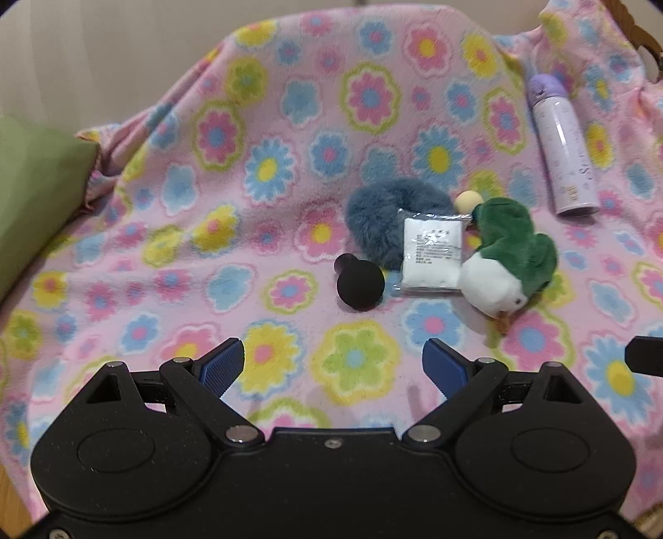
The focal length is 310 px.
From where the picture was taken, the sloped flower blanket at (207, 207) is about 32.4 centimeters away.
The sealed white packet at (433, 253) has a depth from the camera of 23.2 centimeters.
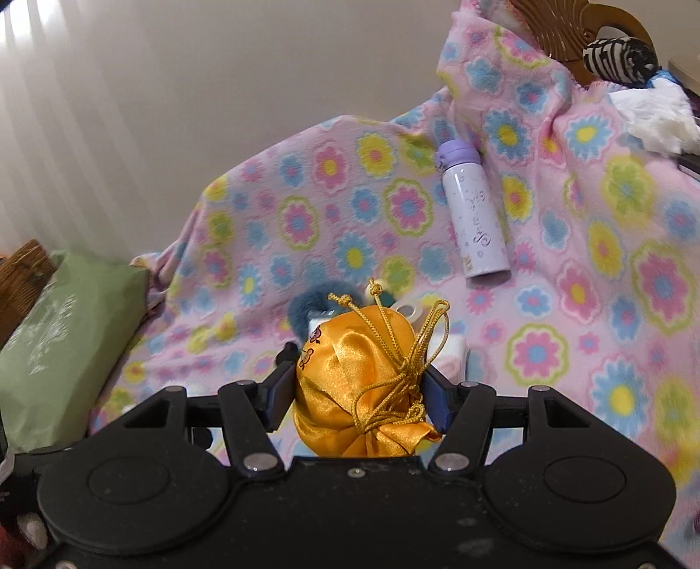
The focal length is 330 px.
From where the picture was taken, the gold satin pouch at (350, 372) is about 11.8 centimeters away.
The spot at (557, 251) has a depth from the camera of 32.3 centimeters.
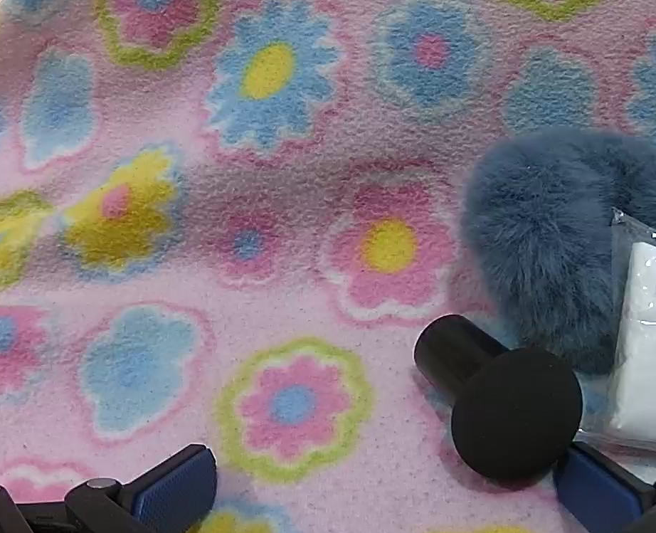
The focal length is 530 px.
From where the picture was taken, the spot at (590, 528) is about 10.2 centimeters away.
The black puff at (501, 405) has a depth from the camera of 12.8 centimeters.
